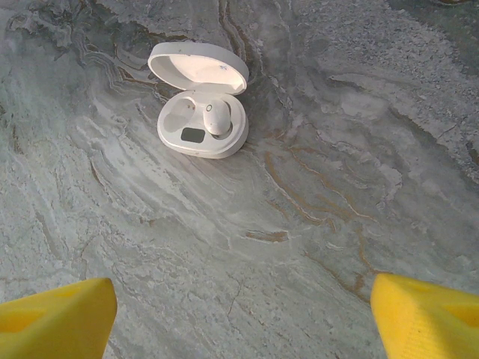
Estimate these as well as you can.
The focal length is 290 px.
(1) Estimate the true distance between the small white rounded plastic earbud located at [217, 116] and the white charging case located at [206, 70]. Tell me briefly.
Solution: About 1.1 inches apart.
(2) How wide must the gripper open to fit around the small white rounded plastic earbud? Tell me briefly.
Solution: Close to 0.6 inches.
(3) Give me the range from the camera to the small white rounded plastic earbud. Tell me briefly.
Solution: Somewhere near 6.6 inches.
